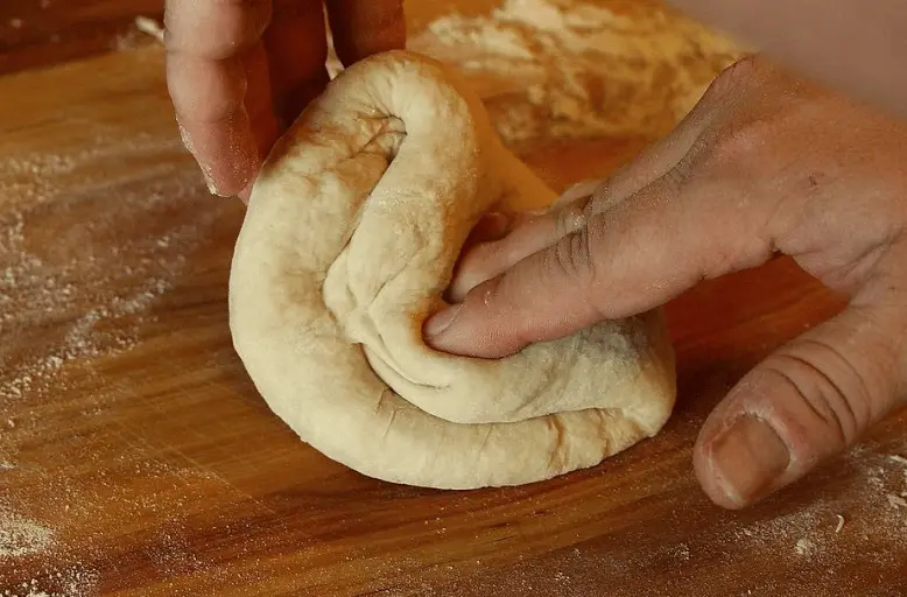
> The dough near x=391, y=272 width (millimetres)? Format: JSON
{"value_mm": 105}
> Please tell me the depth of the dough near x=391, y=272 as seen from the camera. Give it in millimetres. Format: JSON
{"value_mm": 338}
